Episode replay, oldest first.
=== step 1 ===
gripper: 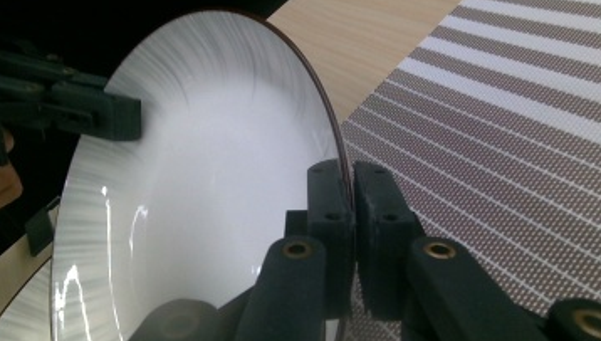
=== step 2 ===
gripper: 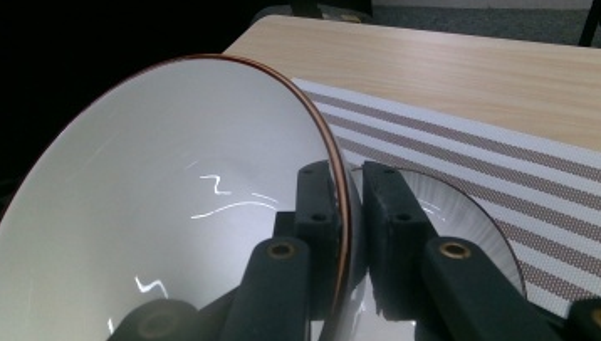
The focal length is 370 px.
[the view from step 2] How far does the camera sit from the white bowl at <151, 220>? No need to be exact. 20 centimeters
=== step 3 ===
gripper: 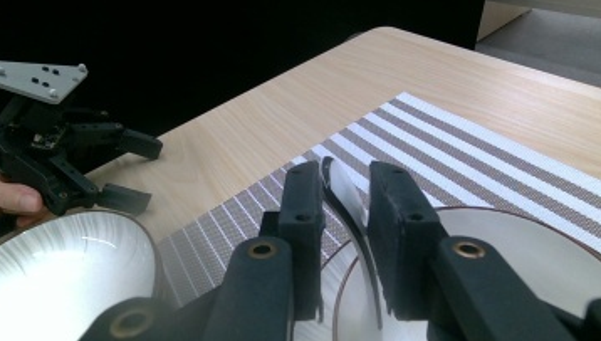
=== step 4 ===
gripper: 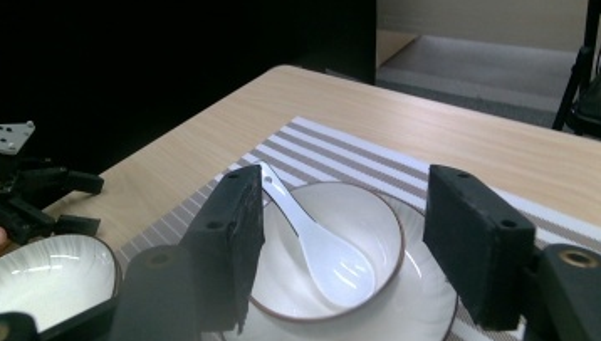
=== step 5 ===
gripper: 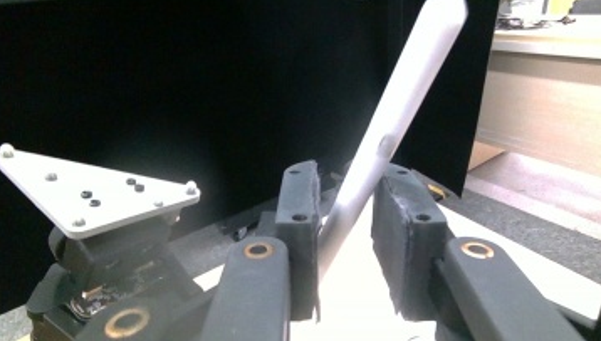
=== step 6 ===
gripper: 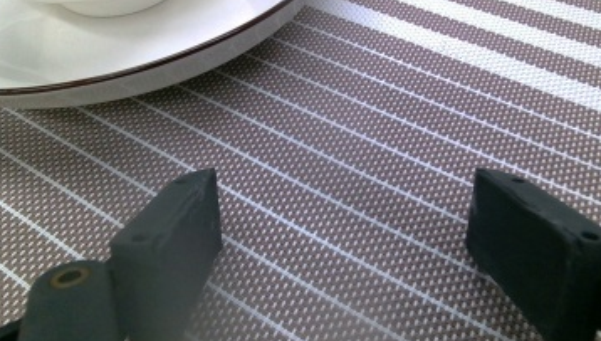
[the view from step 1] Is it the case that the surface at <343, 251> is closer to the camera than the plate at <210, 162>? Yes
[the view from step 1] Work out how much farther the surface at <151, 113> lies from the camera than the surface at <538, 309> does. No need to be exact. 5 centimeters
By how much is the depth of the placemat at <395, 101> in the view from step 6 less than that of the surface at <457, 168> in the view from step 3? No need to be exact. 16 centimeters
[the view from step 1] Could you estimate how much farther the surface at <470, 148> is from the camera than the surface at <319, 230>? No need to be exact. 11 centimeters
